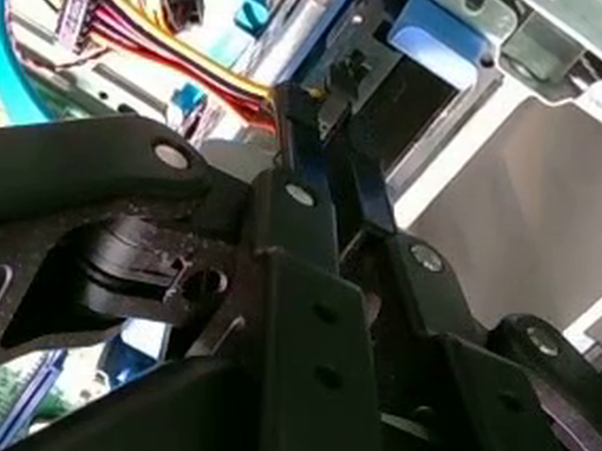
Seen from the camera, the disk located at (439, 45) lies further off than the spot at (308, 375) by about 2.3 in.
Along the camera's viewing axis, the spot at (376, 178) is 5.7 in out.
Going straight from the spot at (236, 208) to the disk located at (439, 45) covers 1.9 in.
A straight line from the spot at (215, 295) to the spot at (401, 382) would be 1.1 in long.
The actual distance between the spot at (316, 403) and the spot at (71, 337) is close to 1.7 in.
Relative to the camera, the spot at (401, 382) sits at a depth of 4.3 in.
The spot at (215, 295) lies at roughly 4.5 in from the camera.
